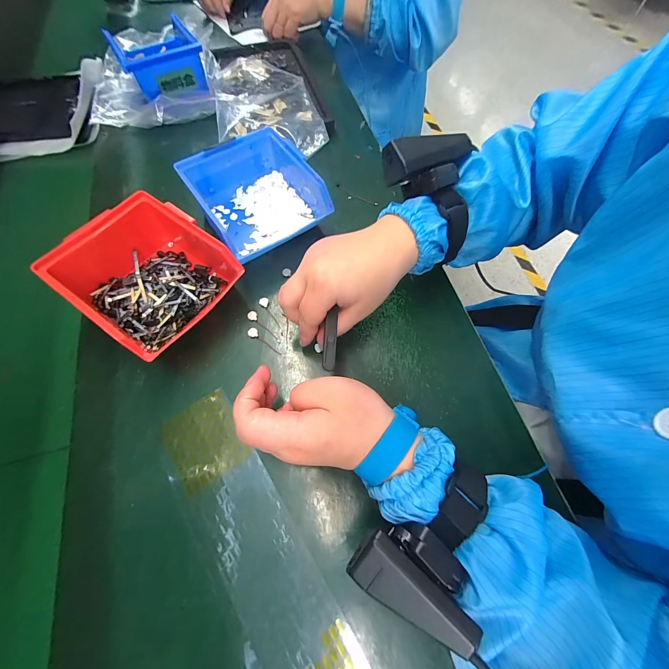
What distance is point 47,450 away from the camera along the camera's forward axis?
26.6cm

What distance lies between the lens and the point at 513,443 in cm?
26.2

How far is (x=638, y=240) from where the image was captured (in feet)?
0.637

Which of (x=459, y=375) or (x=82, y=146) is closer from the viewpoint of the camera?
(x=459, y=375)

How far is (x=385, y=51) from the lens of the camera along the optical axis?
540mm

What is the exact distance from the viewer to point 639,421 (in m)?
0.190

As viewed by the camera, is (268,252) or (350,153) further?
(350,153)

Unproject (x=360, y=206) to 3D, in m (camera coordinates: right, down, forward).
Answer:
(0.034, -0.165, 0.386)

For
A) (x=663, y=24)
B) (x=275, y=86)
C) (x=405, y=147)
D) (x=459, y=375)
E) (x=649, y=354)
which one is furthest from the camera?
(x=663, y=24)

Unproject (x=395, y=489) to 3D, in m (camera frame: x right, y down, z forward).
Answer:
(0.039, 0.099, 0.192)

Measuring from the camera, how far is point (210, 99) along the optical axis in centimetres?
44.1

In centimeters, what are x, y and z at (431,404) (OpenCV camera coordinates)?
(9.0, 6.5, 27.9)

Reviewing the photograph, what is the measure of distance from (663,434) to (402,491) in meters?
0.156

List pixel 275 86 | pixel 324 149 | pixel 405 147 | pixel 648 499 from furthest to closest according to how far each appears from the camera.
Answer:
1. pixel 275 86
2. pixel 324 149
3. pixel 405 147
4. pixel 648 499

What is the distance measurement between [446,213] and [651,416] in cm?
19.4

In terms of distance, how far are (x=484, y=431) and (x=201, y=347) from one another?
0.280m

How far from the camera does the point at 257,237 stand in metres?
0.358

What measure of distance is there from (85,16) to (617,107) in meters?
1.276

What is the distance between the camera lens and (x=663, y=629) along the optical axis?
16.7 centimetres

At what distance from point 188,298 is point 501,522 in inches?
12.41

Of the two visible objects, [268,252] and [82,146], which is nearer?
[268,252]

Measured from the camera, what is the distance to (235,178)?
0.370 m

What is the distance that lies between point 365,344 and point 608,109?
250 millimetres
